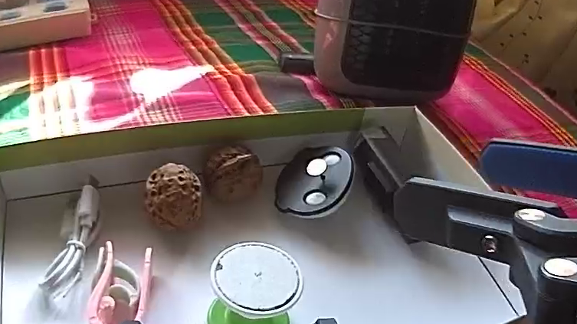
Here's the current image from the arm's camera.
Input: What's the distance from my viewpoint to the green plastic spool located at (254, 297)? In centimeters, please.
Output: 16.1 cm
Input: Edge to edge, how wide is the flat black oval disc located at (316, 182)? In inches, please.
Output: 1.5 in
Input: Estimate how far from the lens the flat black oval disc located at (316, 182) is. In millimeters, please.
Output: 230 mm
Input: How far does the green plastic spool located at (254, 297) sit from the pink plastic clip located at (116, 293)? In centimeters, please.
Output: 5.6 cm
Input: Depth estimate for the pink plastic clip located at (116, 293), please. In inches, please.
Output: 7.1 in
